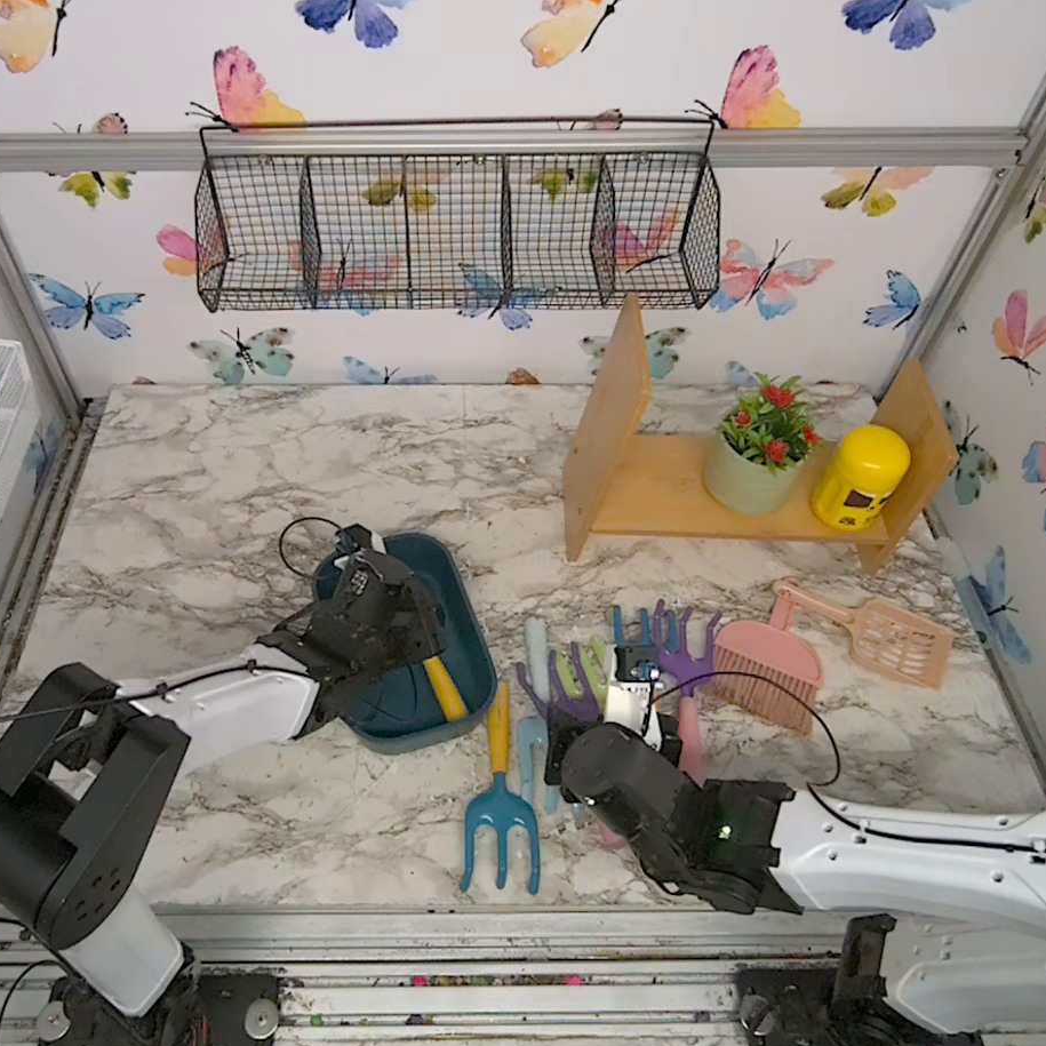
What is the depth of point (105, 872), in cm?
46.2
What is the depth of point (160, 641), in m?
0.997
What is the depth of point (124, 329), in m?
1.182
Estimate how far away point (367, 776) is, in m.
0.894
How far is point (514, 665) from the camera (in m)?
0.969
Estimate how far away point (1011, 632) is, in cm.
102.4
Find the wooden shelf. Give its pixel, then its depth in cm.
(621, 481), 104.7 cm
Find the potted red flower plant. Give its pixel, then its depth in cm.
(763, 445), 92.1 cm
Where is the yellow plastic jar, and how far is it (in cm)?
(872, 462), 92.3 cm
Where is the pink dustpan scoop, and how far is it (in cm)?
(918, 651), 98.2 cm
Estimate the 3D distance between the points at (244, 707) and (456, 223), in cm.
64.0
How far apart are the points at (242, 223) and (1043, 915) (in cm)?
94.0
